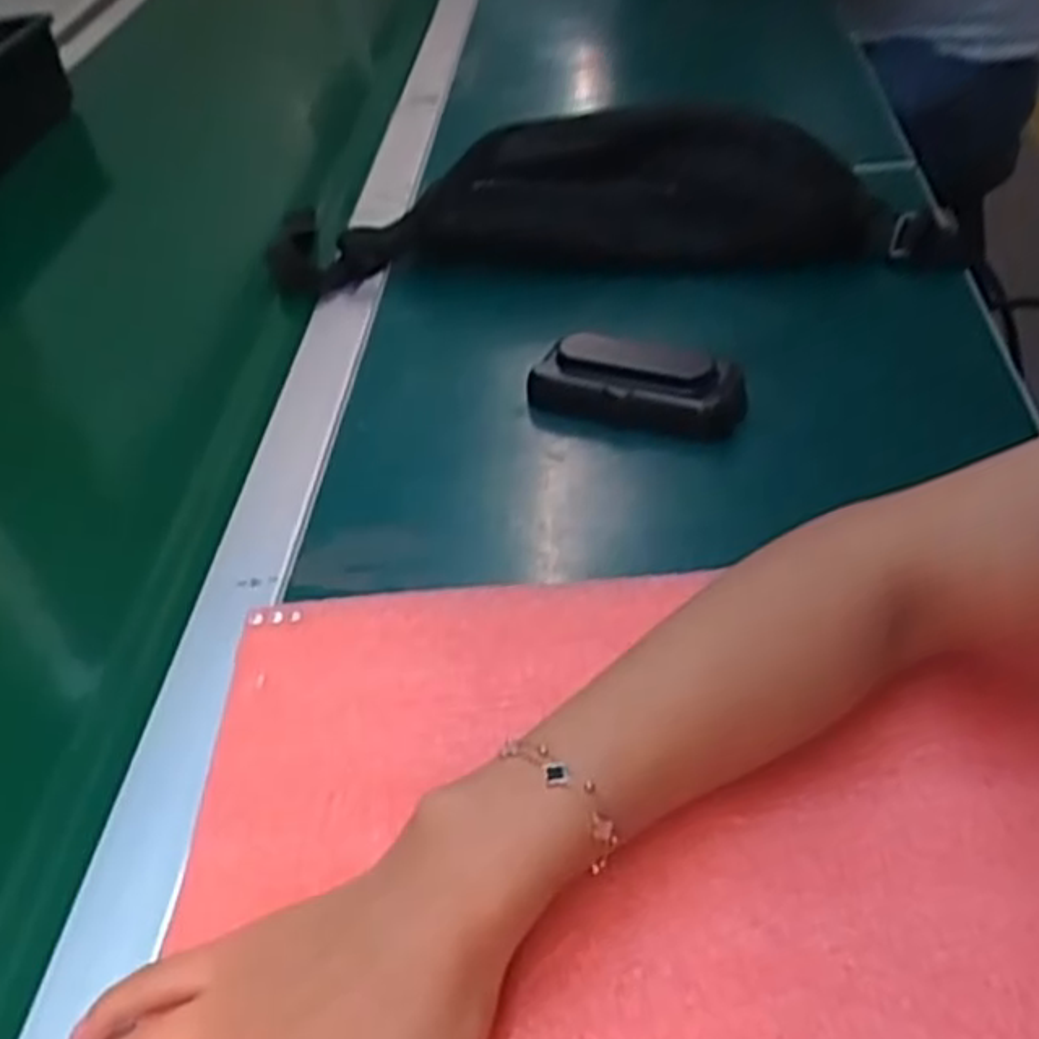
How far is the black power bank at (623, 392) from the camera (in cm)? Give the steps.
Edges: (530, 369), (746, 403)
True span ≈ 11.0 cm
Span in the image = √((746 − 530)² + (403 − 369)²) = 219 px
Focal length ≈ 1060 px
Depth = focal length × true span ÷ span in the image = 1060 × 11.0 ÷ 219 = 53.2 cm
